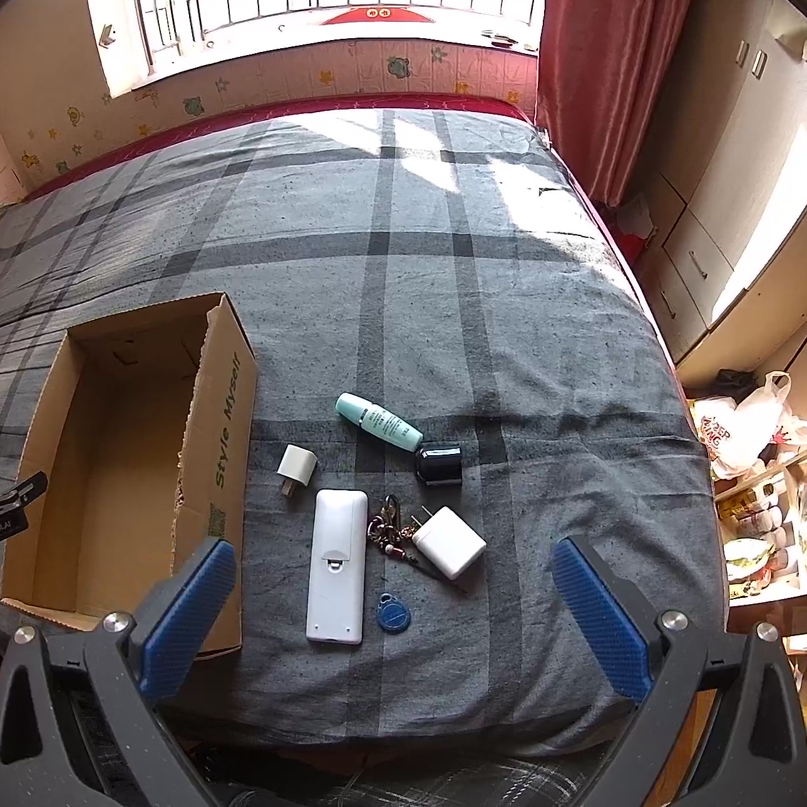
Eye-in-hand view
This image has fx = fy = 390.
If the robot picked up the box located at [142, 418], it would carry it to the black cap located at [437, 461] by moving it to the right in the frame.
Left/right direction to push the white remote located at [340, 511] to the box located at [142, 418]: left.
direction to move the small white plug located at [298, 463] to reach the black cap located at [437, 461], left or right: right
